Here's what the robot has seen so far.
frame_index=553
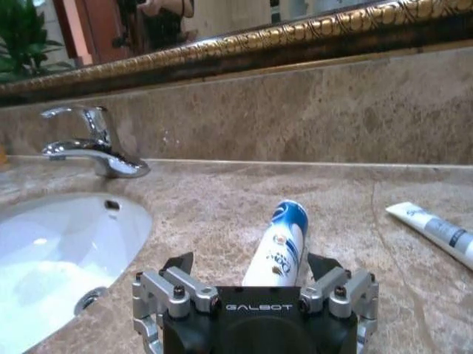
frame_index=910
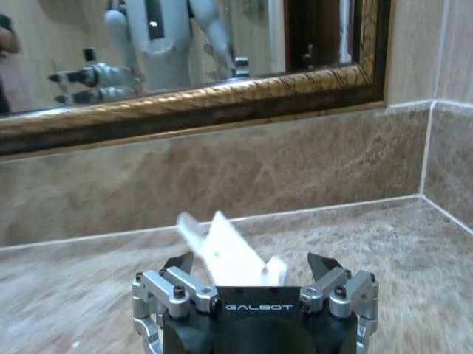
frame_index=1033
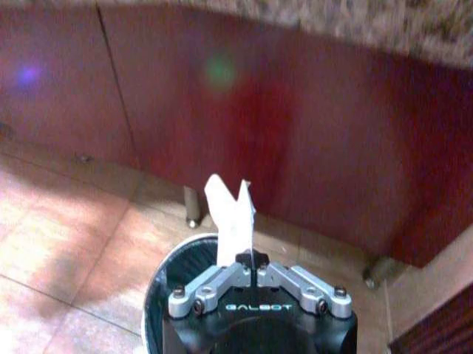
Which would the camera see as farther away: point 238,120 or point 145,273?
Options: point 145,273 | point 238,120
point 145,273

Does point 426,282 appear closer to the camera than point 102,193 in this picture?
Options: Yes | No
Yes

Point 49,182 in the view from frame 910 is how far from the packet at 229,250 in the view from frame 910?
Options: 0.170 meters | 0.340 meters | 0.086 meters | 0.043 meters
0.340 meters

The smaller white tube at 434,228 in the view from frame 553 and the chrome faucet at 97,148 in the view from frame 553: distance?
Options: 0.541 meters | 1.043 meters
0.541 meters

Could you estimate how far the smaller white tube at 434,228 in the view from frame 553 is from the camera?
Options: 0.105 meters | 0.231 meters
0.231 meters

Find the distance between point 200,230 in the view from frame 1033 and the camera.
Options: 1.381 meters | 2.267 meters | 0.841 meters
0.841 meters

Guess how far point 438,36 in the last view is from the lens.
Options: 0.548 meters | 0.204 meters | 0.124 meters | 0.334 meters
0.334 meters

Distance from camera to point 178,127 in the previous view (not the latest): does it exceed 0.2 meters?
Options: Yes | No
Yes

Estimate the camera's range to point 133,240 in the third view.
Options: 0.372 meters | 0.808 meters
0.808 meters

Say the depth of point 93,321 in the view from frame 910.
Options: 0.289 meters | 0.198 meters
0.289 meters

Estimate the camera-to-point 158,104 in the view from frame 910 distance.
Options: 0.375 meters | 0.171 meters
0.375 meters

